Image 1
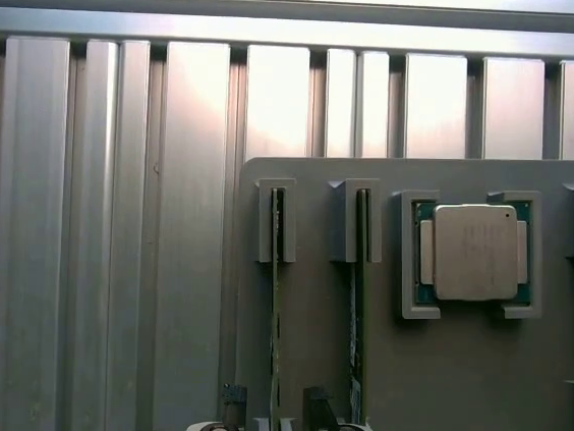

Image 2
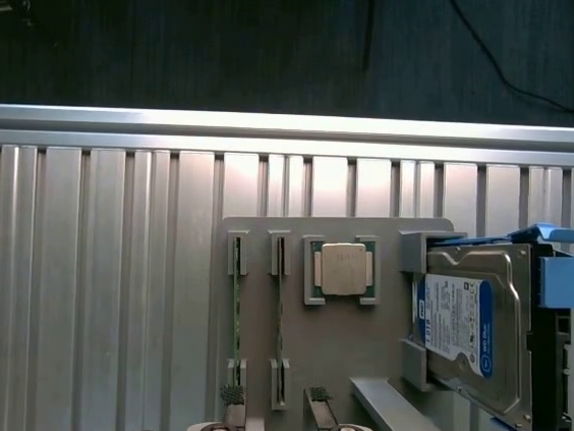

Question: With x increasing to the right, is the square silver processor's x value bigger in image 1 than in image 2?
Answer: Yes

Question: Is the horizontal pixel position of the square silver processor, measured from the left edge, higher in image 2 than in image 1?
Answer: No

